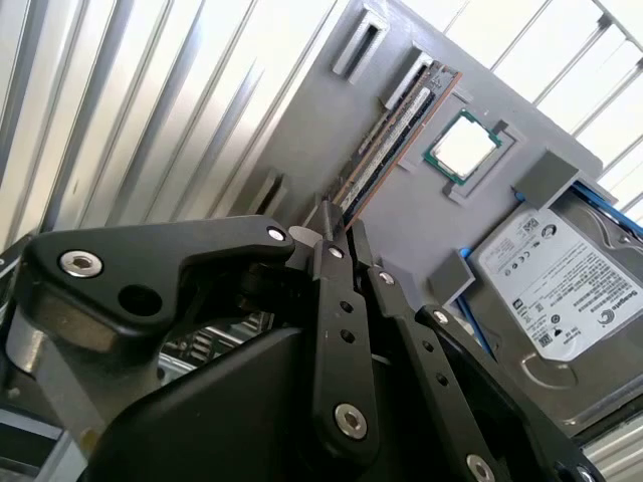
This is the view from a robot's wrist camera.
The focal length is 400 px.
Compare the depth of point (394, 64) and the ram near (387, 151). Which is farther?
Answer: Point (394, 64).
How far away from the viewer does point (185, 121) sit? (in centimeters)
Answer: 25.7 cm.
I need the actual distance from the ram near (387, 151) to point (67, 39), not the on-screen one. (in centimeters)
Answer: 21.5 cm.
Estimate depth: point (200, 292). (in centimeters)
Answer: 9.5 cm.
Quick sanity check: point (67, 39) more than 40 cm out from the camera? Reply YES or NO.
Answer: NO.
